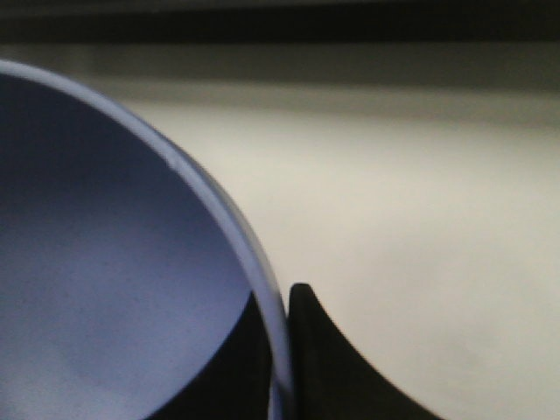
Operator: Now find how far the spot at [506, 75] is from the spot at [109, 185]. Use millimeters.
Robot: Estimated: 259 millimetres.
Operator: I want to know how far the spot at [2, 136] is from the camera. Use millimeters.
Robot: The spot at [2, 136] sits about 130 millimetres away.
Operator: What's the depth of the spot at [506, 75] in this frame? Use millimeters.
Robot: 282 millimetres or so.
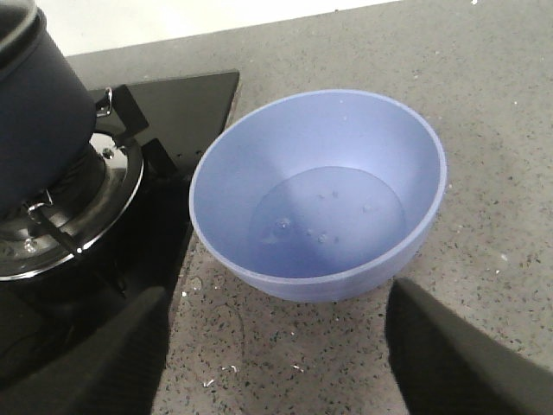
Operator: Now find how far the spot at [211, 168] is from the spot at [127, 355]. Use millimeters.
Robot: Estimated: 199 millimetres.
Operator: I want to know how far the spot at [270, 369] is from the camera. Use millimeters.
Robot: The spot at [270, 369] sits about 250 millimetres away.
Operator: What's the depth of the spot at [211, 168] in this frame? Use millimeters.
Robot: 276 millimetres or so.
